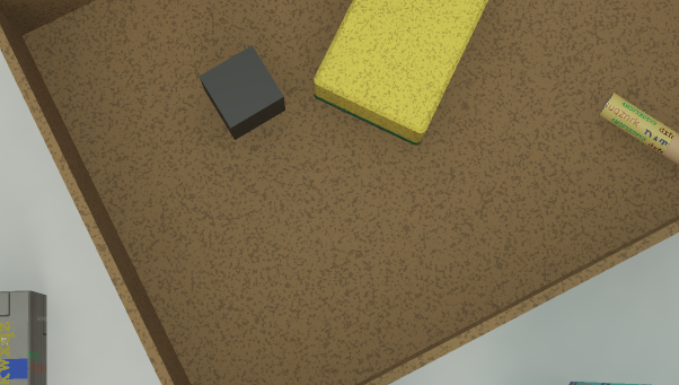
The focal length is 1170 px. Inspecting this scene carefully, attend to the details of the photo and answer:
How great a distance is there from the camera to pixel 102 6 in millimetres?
639

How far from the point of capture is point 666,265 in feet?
2.055

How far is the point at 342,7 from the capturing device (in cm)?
64.1

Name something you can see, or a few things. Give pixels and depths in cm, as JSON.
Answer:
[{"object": "cube", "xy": [243, 93], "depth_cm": 60.0}, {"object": "battery", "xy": [645, 129], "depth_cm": 62.0}, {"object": "sponge", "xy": [405, 33], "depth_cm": 60.4}]

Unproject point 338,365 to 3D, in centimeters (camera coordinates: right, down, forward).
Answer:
(0.0, 9.0, 61.2)

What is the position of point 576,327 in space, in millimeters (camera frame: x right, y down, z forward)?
(126, 72, 620)

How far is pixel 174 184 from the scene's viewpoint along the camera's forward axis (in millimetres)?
624

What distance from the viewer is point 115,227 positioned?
0.620m

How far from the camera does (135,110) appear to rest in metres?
0.630

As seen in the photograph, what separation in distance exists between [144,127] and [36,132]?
5.9 cm

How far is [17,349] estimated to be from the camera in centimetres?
57.5

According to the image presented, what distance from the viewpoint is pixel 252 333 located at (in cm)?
61.3
